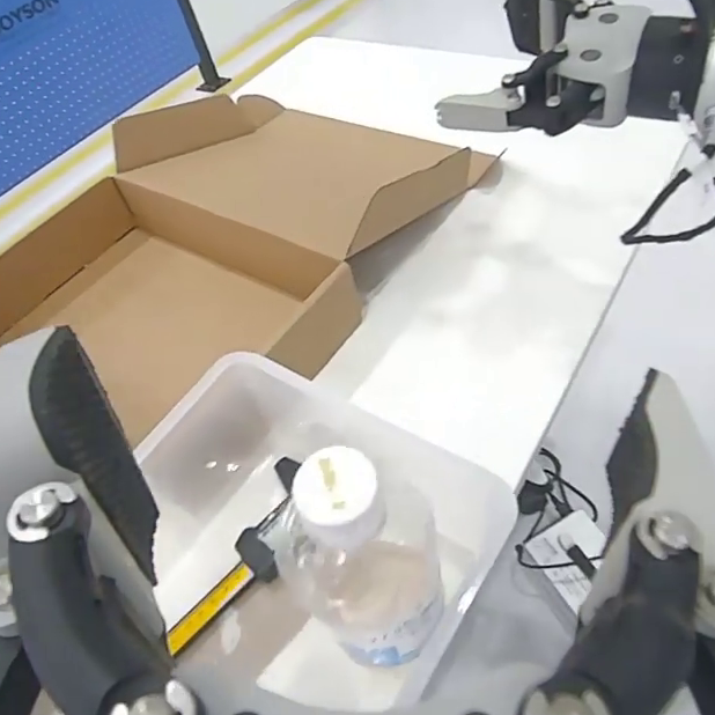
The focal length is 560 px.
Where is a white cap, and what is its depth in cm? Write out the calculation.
Location: (334, 487)
Opposite edges: (323, 449), (353, 547)
Span in the image = √((353 − 323)² + (547 − 449)²) = 102 px
Actual span ≈ 3.5 cm
Distance = focal length × actual span / span in the image = 560 × 3.5 / 102 = 19.2 cm
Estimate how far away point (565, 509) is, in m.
1.061
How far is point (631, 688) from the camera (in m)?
0.067
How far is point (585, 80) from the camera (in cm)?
31.9
